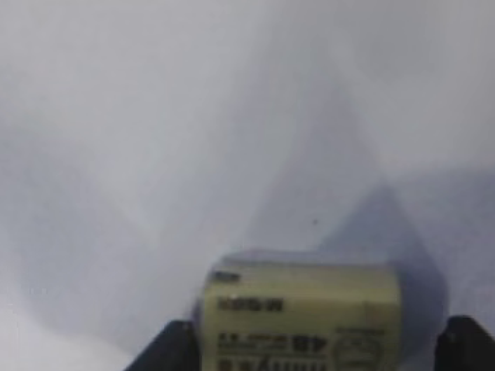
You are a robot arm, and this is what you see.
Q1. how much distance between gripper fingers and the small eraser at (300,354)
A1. 10 mm

